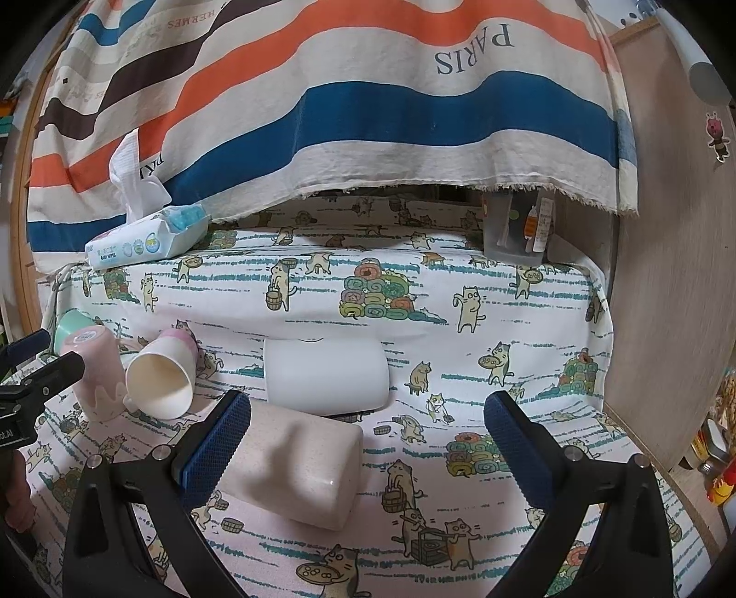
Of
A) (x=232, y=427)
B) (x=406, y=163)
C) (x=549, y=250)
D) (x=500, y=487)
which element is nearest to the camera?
(x=232, y=427)

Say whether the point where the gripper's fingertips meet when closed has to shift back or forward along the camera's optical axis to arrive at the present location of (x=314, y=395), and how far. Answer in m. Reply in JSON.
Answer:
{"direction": "forward", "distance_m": 0.105}

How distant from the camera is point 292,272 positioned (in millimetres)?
286

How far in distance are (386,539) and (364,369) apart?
14.7cm

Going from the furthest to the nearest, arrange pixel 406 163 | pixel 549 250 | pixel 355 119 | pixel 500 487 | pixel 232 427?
pixel 549 250, pixel 406 163, pixel 355 119, pixel 500 487, pixel 232 427

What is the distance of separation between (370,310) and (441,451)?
0.155 meters

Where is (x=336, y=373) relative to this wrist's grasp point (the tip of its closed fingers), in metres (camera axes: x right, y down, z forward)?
(-0.028, 0.019, 0.113)

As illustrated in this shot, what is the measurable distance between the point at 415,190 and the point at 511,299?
23.6 cm

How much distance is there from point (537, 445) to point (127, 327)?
1.586ft

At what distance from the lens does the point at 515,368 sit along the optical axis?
0.985 ft

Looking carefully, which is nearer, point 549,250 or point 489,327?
point 489,327

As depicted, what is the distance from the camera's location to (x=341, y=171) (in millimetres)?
234

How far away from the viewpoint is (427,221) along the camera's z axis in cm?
41.8

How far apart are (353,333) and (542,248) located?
23.0 centimetres

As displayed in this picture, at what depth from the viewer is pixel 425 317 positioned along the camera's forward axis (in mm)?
291

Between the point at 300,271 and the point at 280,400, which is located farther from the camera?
the point at 300,271

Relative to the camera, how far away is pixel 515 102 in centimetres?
17.6

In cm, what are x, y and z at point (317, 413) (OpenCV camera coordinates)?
(-4.7, 9.5, 24.6)

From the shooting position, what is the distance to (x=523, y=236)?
0.258 metres

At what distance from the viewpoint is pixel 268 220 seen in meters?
0.425

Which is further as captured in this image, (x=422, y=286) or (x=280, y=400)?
(x=422, y=286)

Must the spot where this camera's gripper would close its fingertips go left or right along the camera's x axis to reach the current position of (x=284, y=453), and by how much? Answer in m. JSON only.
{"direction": "left", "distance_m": 0.049}

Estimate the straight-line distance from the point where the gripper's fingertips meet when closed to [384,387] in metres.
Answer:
0.131

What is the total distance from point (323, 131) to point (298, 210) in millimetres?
211

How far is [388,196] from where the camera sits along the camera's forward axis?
0.416 metres

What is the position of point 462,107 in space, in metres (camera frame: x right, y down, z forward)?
(0.105, -0.226, 0.243)

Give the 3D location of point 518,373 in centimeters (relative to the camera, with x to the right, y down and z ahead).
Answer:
(18.1, 7.6, 30.0)
